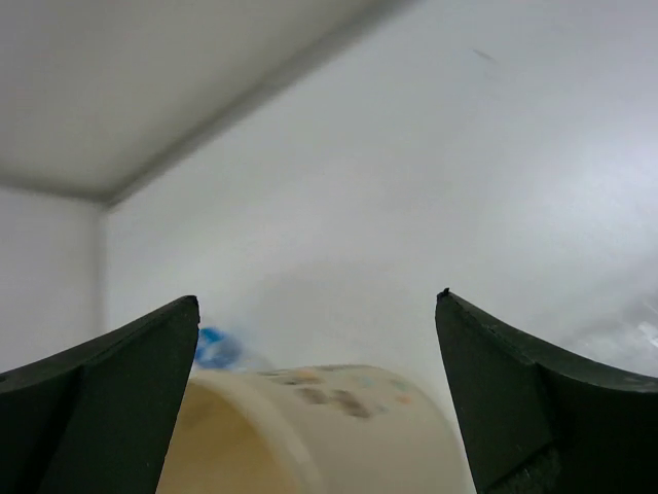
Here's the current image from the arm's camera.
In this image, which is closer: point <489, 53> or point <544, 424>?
Between point <489, 53> and point <544, 424>, the one closer to the camera is point <544, 424>.
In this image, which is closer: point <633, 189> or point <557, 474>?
Between point <633, 189> and point <557, 474>, the one closer to the camera is point <557, 474>.
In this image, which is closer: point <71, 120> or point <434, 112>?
Between point <71, 120> and point <434, 112>, the one closer to the camera is point <434, 112>.
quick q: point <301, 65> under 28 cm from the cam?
No
